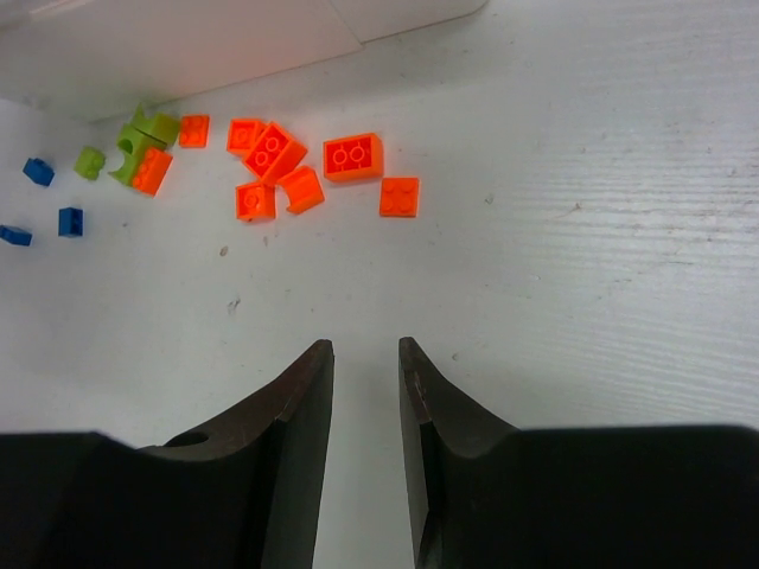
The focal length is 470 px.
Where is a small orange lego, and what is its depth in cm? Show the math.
Location: (399, 202)
Edge pixels: (399, 178), (399, 216)
Apparent span = 216 - 178 = 38 px
Real span ≈ 1.6 cm
Depth = focal length × real span / apparent span = 470 × 1.6 / 38 = 19.8 cm
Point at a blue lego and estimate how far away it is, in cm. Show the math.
Location: (38, 168)
Edge pixels: (26, 165), (52, 178)
Apparent span = √((52 - 26)² + (178 - 165)²) = 29 px
Real span ≈ 1.7 cm
Depth = focal length × real span / apparent span = 470 × 1.7 / 29 = 27.6 cm
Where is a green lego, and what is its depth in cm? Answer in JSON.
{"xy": [161, 127], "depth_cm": 23.6}
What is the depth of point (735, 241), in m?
0.154
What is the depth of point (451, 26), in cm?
19.5
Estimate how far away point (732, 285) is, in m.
0.154
